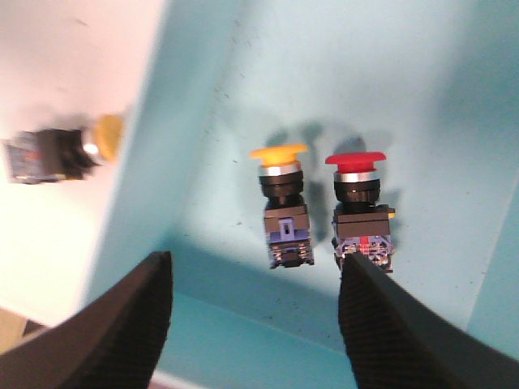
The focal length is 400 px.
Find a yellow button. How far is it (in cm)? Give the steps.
Pixel: (278, 156)
Edges: (277, 145), (280, 166)
Span in pixels = √((280 − 277)² + (166 − 145)²) = 21 px
True span ≈ 1.3 cm
Distance from the camera = focal length × true span / span in pixels = 400 × 1.3 / 21 = 24.8 cm
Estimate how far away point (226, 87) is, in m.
0.288
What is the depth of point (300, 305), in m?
0.294
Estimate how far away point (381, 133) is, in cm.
28.6
